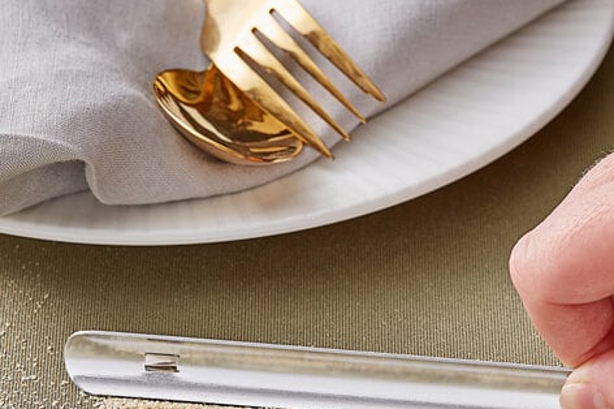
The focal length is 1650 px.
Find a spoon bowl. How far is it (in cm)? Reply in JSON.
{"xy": [223, 119], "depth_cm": 44.1}
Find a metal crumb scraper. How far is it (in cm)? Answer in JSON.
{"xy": [331, 383], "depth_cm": 40.8}
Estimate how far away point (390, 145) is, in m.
0.448
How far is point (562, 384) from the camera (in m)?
0.407
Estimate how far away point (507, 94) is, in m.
0.457
